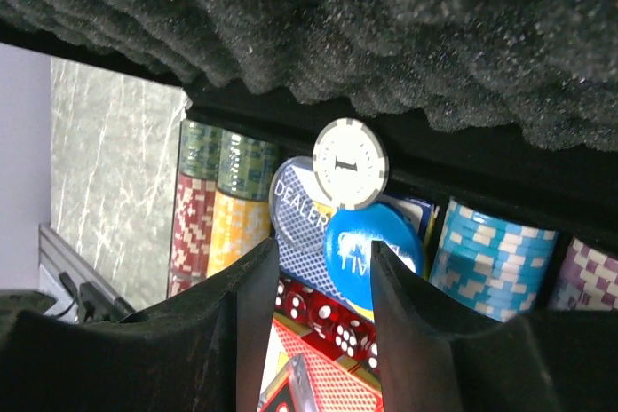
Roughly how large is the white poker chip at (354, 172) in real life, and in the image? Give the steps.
Real span: about 3.9 cm
Endpoints: (329, 123), (370, 204)
Span in pixels = sqrt((370 - 329)^2 + (204 - 123)^2) = 91 px
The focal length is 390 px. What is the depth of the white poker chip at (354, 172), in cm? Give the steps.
Distance = focal length * real span / span in pixels = 390 * 3.9 / 91 = 16.7 cm
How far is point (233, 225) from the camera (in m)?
0.223
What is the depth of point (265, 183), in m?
0.219
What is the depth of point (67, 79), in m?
0.503
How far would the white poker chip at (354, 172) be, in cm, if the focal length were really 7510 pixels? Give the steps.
Distance = focal length * real span / span in pixels = 7510 * 3.9 / 91 = 321.9 cm
